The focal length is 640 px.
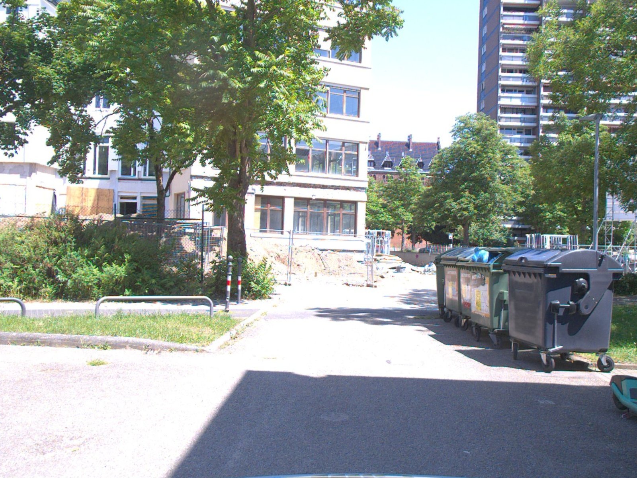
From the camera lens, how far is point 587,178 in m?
19.1

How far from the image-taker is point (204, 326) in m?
10.6

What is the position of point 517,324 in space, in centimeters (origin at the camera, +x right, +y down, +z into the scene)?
(261, 108, 842)

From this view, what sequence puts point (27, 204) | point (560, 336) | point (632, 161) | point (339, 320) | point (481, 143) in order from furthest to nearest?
point (481, 143) > point (27, 204) > point (632, 161) > point (339, 320) > point (560, 336)

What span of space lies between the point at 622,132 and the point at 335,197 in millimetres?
27841

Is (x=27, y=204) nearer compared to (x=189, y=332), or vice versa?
(x=189, y=332)

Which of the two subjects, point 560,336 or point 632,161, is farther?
point 632,161

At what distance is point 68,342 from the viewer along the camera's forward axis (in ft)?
28.1

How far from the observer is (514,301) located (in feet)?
28.4

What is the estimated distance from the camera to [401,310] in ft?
55.0

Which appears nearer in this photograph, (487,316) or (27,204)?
(487,316)

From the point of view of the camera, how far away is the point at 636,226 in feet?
119

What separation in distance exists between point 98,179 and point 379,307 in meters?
36.3

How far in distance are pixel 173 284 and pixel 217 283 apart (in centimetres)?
112

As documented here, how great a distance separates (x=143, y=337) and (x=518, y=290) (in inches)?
202

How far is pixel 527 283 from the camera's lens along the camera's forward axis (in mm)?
8139

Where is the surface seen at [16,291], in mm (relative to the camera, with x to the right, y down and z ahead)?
(-6468, 1067, 13858)

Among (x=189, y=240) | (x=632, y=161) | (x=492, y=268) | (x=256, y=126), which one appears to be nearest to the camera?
(x=492, y=268)

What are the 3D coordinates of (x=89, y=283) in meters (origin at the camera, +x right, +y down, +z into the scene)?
(-5.04, 0.94, 14.23)

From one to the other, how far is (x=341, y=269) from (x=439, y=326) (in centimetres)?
2172

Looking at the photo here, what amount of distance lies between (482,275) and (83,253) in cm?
951

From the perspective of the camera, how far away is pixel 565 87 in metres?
16.0

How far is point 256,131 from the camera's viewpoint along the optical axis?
1368cm
